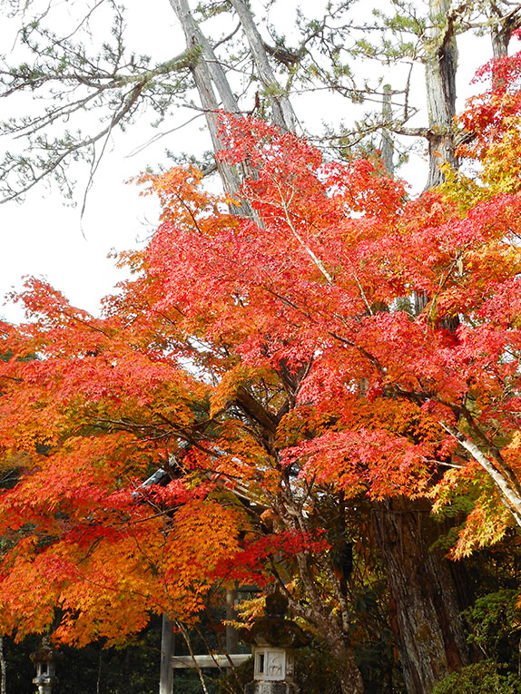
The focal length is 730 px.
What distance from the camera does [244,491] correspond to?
9.41 meters

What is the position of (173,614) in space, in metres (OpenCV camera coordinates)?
(-1.04, 3.23, 8.81)

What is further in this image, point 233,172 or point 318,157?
point 233,172

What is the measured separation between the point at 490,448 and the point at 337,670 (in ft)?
15.3

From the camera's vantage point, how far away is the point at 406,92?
34.1ft

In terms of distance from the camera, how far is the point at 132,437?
9.50 meters

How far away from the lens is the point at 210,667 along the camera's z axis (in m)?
18.0

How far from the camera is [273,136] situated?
9.22 meters

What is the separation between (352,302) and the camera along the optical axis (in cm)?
698

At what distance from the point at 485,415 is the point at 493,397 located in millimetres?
283

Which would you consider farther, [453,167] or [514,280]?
[453,167]

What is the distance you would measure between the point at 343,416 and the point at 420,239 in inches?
83.8

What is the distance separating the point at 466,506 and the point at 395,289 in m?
3.40

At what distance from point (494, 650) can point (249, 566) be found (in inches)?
129

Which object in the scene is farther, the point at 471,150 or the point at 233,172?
the point at 233,172

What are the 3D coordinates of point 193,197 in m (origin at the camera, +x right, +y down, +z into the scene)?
(-0.92, -2.08, 10.21)

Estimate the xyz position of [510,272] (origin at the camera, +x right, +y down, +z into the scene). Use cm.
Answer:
(255, -76, 736)

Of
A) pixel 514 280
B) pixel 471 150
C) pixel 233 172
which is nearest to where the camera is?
pixel 514 280

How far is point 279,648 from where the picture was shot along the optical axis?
8663mm

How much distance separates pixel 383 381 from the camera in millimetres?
6862

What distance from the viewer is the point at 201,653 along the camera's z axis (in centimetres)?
2114

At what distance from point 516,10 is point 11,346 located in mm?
7981

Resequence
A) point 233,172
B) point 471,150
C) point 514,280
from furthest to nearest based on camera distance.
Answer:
point 233,172
point 471,150
point 514,280
